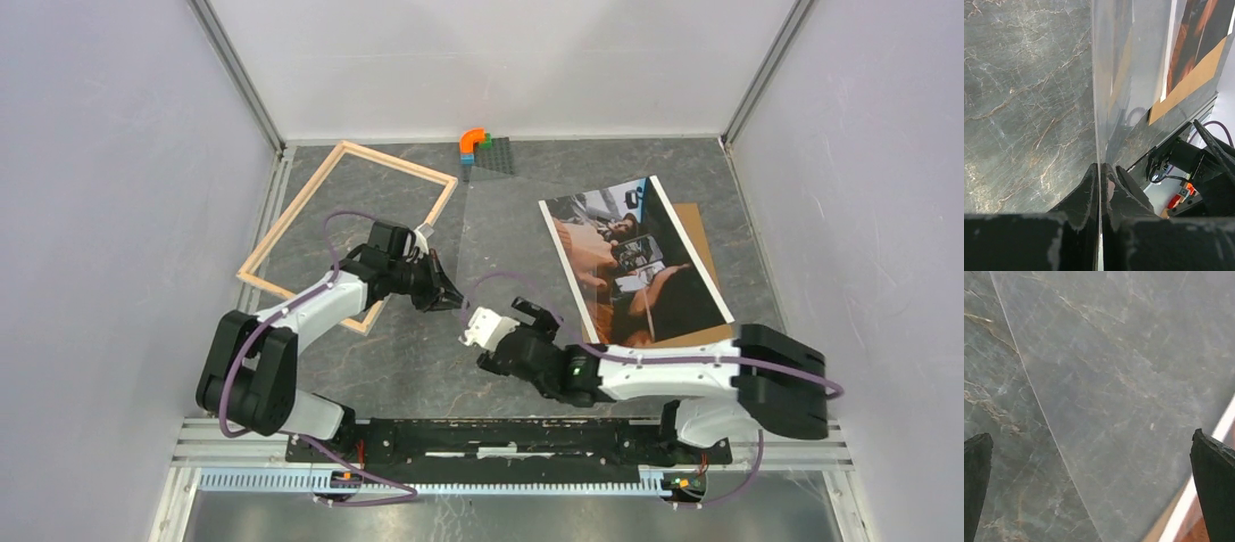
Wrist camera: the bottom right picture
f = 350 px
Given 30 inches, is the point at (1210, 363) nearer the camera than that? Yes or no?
Yes.

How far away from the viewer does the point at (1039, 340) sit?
8.6 inches.

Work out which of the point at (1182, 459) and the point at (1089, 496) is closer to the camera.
The point at (1089, 496).

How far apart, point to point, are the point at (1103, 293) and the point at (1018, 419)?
4.2 inches.

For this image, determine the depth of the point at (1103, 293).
9.6 inches.

